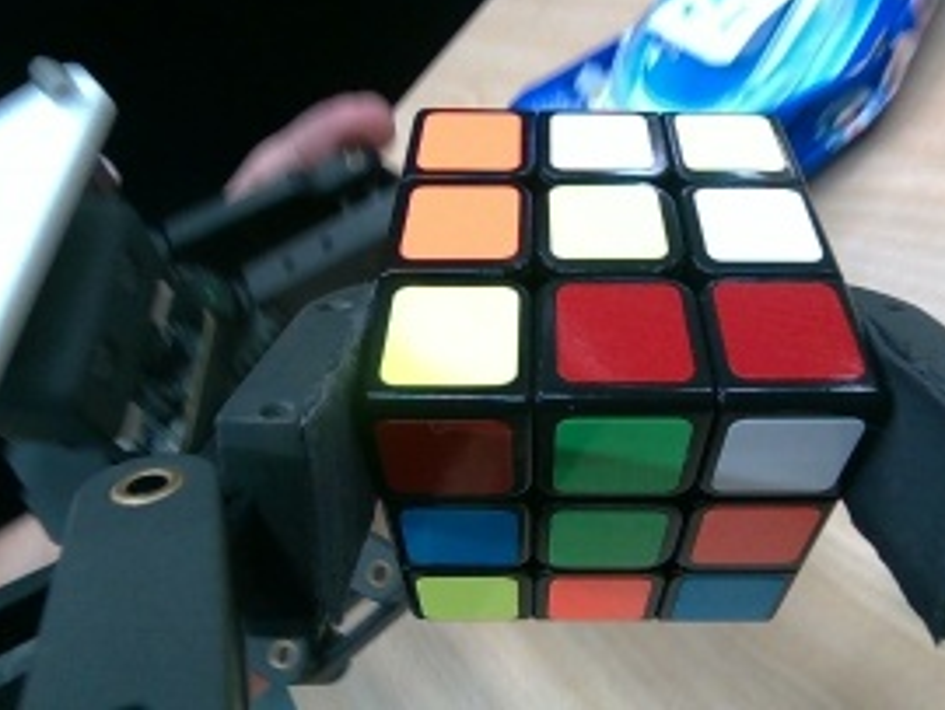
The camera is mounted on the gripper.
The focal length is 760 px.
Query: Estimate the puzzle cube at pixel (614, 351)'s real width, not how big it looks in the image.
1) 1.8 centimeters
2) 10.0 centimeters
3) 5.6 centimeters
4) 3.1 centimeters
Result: 3)
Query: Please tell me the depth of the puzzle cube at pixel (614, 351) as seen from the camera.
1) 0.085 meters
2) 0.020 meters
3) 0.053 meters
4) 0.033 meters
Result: 1)
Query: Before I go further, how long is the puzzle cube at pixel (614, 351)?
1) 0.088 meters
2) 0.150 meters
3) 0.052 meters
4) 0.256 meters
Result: 1)
